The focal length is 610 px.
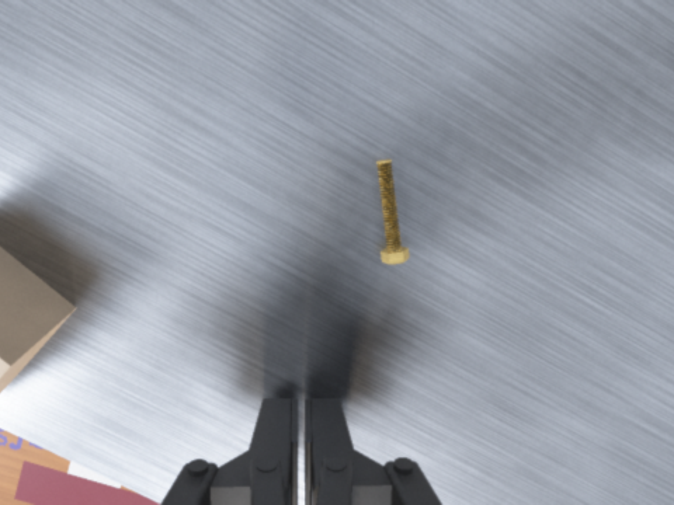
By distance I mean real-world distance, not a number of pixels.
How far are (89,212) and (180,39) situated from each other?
0.163ft

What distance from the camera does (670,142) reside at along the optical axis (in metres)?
0.156

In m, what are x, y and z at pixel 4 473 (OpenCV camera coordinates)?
(-0.098, 0.065, 0.177)

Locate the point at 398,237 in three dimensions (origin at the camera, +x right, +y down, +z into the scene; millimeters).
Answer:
(15, -4, 156)

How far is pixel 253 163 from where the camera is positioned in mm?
154

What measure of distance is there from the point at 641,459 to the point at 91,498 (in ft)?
0.528

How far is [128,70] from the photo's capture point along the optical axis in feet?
0.484

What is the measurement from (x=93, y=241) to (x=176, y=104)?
42 mm

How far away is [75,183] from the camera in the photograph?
15.4 cm

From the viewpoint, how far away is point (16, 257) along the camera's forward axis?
159 millimetres

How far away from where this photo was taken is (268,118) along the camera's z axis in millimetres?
151

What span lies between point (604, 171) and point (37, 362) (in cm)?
15.9

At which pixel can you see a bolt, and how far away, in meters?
(391, 216), 0.154 meters

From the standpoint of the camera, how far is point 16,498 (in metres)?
0.179

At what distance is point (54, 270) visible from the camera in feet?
0.524
